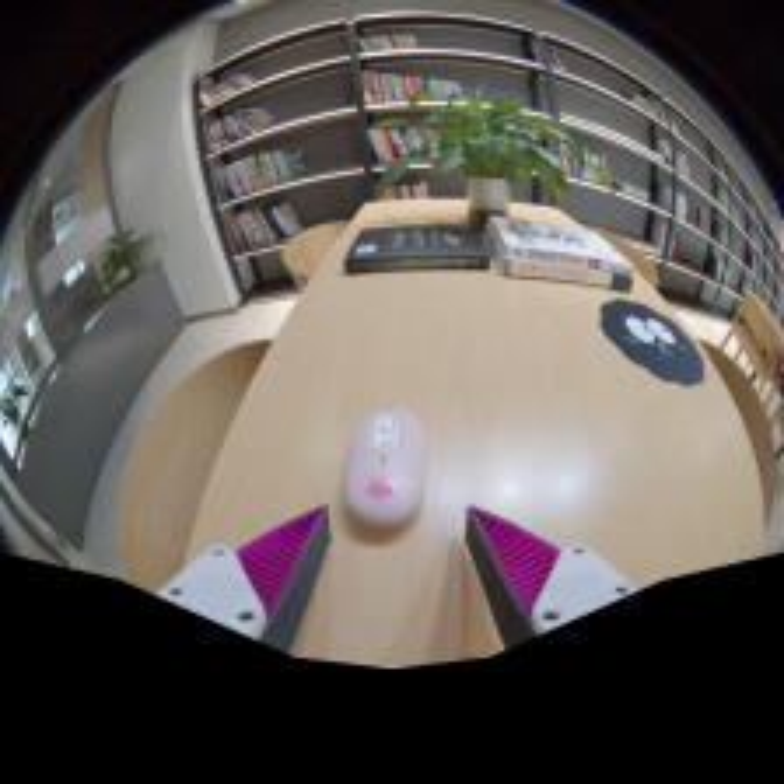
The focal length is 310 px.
Q: Going from the bottom of the image toward the top, which do you get to later: the white mouse or the leafy potted plant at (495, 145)?
A: the leafy potted plant
Q: If this photo were flipped upside down, would the dark book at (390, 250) appear below the white mouse?
A: yes
